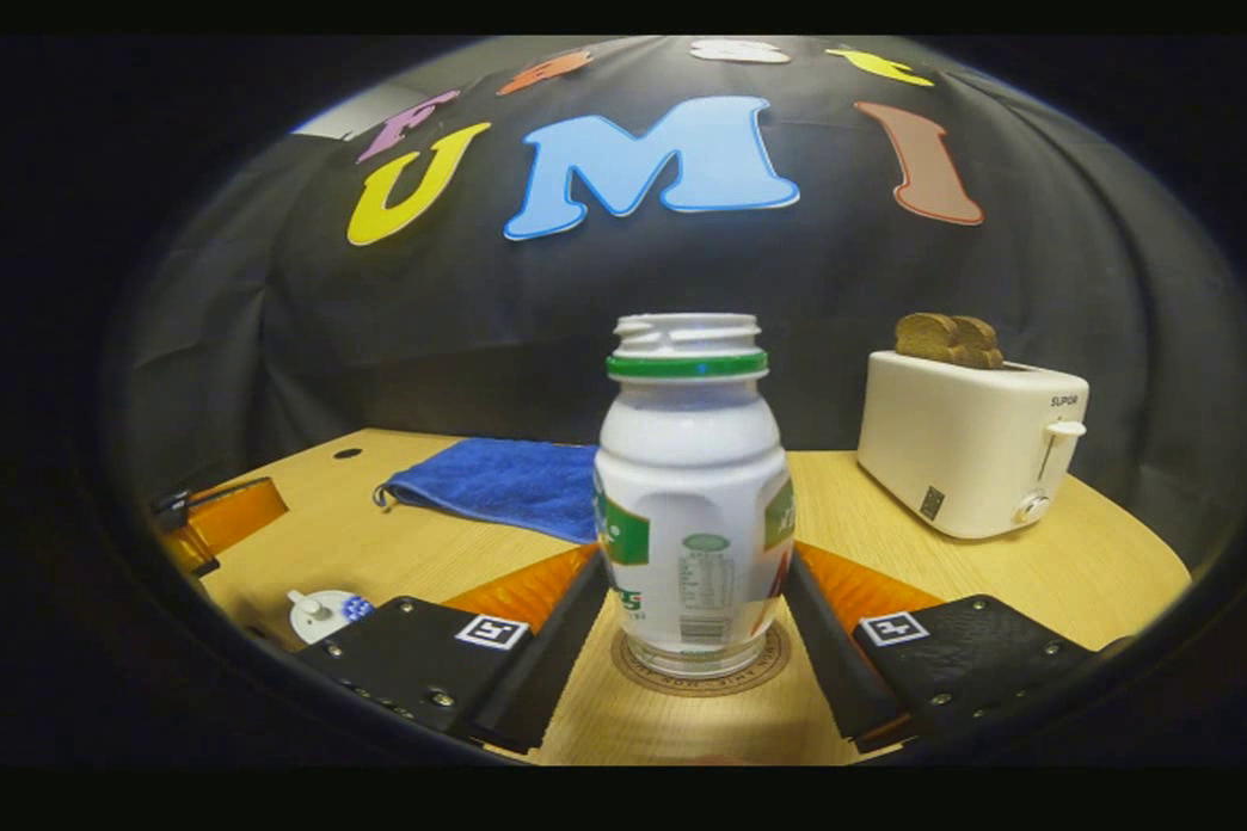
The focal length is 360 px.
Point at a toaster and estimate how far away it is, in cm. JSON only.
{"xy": [971, 429], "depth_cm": 16.5}
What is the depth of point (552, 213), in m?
0.333
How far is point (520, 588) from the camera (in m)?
0.099
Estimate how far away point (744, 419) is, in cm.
9.5
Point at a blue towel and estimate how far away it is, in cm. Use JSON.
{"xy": [515, 482], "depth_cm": 29.9}
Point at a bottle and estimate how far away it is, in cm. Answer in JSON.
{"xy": [690, 474], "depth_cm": 9.1}
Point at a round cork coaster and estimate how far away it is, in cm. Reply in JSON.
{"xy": [765, 668], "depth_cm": 13.2}
